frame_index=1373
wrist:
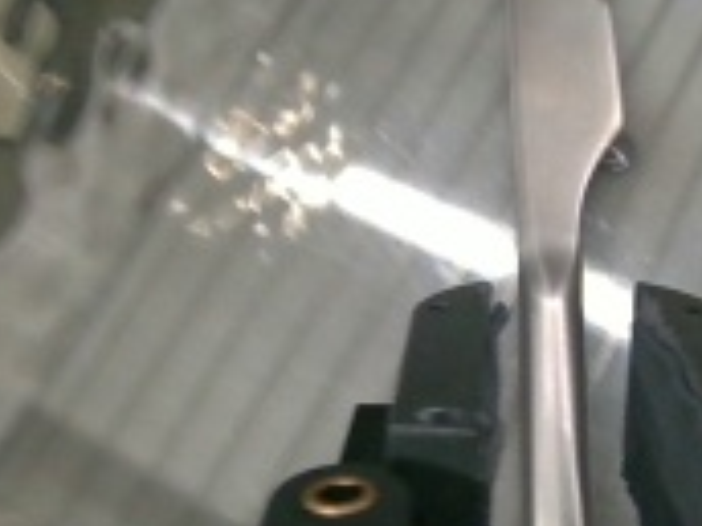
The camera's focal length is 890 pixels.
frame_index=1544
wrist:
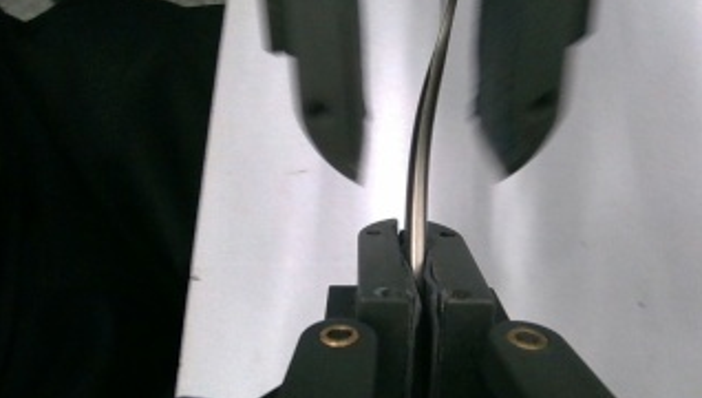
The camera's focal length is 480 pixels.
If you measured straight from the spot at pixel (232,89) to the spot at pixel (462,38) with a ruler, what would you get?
roughly 80 mm
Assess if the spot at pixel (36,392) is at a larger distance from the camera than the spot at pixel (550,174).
yes
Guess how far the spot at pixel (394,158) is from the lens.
roughly 150 mm
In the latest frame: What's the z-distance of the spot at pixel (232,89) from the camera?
roughly 166 mm
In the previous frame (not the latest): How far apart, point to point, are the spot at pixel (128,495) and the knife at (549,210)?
roughly 91 mm
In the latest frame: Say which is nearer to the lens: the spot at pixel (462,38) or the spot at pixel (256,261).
the spot at pixel (256,261)
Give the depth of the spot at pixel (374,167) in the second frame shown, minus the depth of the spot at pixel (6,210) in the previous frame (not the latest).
-32 mm
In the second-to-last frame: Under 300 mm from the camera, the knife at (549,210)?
yes
